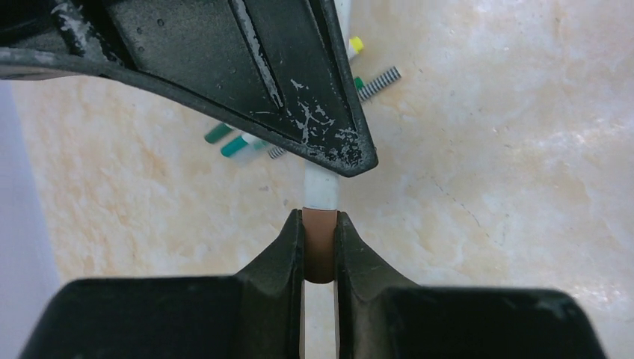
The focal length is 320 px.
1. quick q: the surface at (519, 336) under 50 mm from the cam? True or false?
True
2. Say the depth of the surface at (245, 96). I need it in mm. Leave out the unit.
97
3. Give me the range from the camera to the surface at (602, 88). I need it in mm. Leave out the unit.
196
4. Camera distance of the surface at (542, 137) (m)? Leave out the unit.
0.211
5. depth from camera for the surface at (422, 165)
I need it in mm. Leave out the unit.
244
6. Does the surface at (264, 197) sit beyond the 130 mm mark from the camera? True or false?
True
